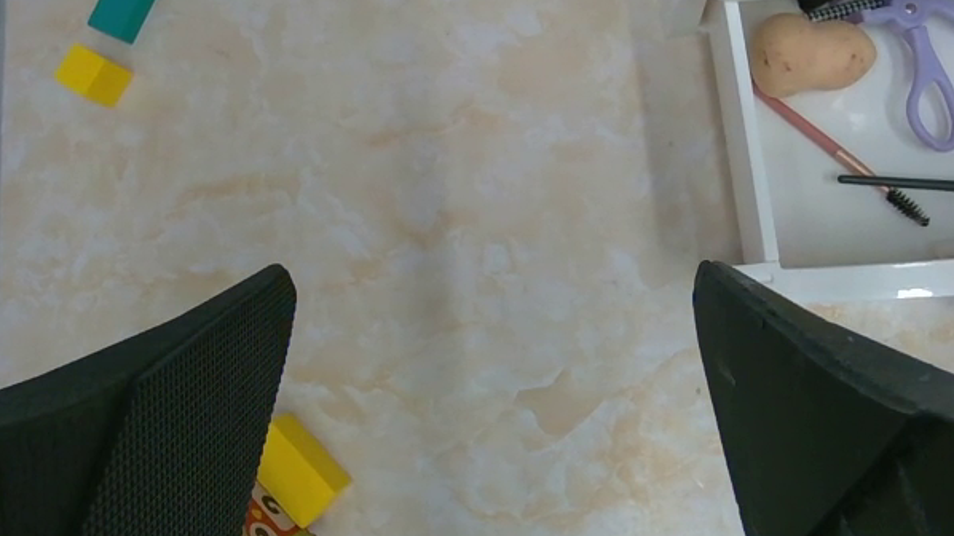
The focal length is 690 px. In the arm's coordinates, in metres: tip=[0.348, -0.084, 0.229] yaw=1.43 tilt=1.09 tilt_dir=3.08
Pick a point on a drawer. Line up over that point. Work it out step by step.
Drawer: pixel (836, 249)
Going straight down, the gripper lands at: (555, 315)
Offset right in the picture ≈ 0.136 m
Offset up in the picture ≈ 0.029 m
Picture right, in the arm's axes = (cos(yaw), sin(yaw)) = (cos(1.43), sin(1.43)) = (0.140, 0.990)
Picture up, in the arm's axes = (-sin(yaw), cos(yaw)) = (-0.990, 0.140)
Move = offset right · picture right + offset up · picture up = 0.136 · (0.140, 0.990) + 0.029 · (-0.990, 0.140) = (-0.010, 0.139) m
Target = tip + move = (0.348, -0.084) + (-0.010, 0.139) = (0.338, 0.055) m
Length of the move = √((-0.010)² + 0.139²) = 0.139 m
Lined up already (within 0.02 m)? 0.139 ≥ 0.02, so no
